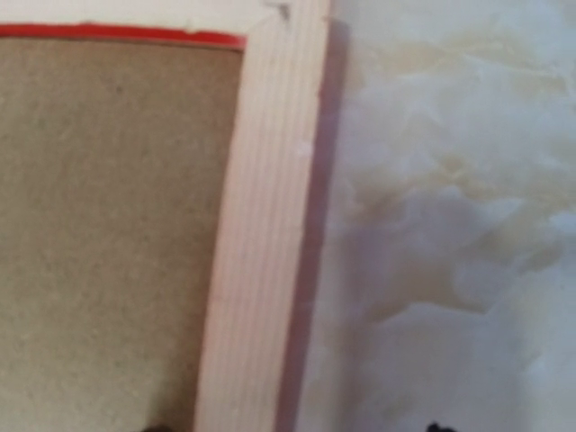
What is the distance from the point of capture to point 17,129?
0.317 feet

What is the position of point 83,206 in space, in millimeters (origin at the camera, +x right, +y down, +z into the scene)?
(-44, -2, 96)

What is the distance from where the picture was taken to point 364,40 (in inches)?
4.06

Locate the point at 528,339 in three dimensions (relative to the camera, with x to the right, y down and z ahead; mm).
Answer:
(59, 30, 100)

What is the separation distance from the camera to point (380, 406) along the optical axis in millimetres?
102

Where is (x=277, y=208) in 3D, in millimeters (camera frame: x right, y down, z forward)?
(-1, -1, 85)

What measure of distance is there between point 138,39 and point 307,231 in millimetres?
57

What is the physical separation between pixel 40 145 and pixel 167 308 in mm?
47

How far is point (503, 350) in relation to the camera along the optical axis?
0.330 feet

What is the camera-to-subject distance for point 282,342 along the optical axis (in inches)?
3.39

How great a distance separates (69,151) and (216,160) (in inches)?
1.33

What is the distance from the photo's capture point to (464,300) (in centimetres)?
10.1

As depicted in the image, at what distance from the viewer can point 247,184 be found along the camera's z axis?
0.282ft

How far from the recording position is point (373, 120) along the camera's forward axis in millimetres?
103

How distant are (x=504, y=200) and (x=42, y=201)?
0.106m

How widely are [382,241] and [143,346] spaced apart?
57 mm

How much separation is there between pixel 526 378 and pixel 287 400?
5.8 centimetres

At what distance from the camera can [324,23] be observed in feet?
0.282
